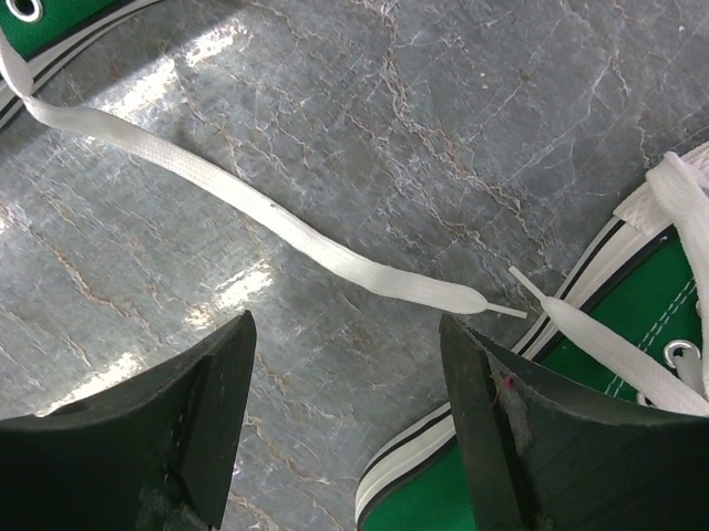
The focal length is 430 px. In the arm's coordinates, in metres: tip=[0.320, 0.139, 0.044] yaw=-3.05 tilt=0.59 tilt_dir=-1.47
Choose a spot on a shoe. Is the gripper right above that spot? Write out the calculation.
Shoe: pixel (632, 281)
Going straight down, the gripper lands at: (348, 294)
Offset right in the image ≈ 0.095 m
Offset up in the image ≈ 0.016 m
Image right, in the arm's axes = (cos(yaw), sin(yaw)) = (cos(-3.05), sin(-3.05)) = (-0.996, -0.091)
Image up, in the arm's axes = (-sin(yaw), cos(yaw)) = (0.091, -0.996)
Move = offset right * image right + offset up * image up = 0.095 * (-0.996, -0.091) + 0.016 * (0.091, -0.996) = (-0.093, -0.025) m
Goal = tip + move = (0.320, 0.139) + (-0.093, -0.025) = (0.227, 0.114) m
Distance to move = sqrt((-0.093)^2 + (-0.025)^2) = 0.096 m
Lined up (within 0.02 m)? 0.096 >= 0.02, so no
